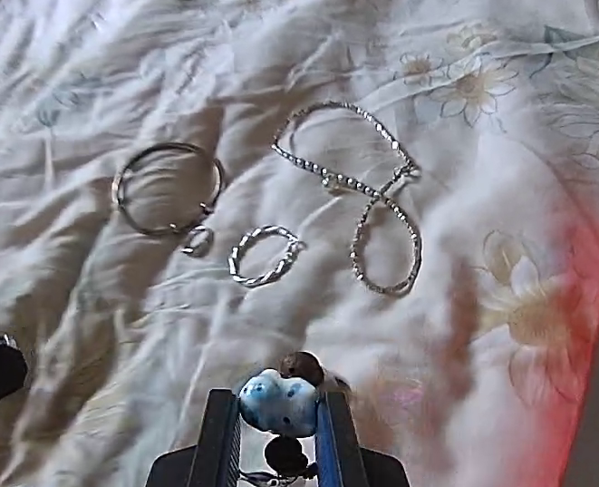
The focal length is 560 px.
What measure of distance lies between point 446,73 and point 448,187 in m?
0.10

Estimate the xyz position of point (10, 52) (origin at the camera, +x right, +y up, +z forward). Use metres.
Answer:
(-0.377, 0.256, 0.635)

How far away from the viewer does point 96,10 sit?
0.63 m

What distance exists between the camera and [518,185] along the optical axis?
10.72 inches

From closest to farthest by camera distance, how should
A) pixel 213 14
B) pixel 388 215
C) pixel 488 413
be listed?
1. pixel 488 413
2. pixel 388 215
3. pixel 213 14

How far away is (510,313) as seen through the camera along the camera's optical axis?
0.24 meters

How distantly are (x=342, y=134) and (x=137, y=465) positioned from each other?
0.739ft

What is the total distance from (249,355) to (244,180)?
12.2 cm

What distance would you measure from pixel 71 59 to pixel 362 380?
1.614 feet

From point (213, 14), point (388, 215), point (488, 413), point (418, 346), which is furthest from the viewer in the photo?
point (213, 14)

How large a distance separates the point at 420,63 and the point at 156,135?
19.0 centimetres

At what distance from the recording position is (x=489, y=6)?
1.308 ft

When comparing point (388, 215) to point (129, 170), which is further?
point (129, 170)

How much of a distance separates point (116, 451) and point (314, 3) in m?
0.36

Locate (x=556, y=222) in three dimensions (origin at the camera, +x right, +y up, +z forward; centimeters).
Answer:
(12.6, 1.1, 25.4)

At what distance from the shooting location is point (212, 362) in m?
0.27

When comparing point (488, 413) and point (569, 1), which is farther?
point (569, 1)

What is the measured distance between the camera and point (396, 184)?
1.022 feet

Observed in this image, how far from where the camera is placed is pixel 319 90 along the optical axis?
0.37 m

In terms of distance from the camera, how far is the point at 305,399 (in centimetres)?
11.5

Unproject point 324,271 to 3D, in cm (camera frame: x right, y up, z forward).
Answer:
(1.3, -1.4, 28.6)

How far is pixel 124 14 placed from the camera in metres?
0.54

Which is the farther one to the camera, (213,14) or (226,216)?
(213,14)
